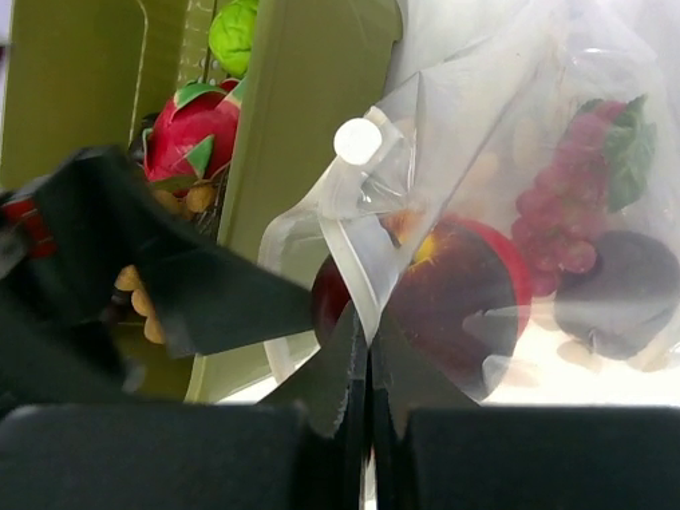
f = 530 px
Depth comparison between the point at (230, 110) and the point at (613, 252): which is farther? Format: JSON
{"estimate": "point at (230, 110)"}
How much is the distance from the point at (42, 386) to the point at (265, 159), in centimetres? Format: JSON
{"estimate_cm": 18.9}
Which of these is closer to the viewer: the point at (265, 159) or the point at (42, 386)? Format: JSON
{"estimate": "point at (42, 386)"}
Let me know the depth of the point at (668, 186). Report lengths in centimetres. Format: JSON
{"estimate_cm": 29.0}
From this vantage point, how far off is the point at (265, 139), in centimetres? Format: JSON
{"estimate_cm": 29.2}
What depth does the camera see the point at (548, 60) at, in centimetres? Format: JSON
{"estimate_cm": 32.1}
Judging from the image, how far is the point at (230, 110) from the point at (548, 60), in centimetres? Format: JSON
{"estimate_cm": 22.5}
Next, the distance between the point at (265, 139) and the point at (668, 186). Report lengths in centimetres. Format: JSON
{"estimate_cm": 23.3}
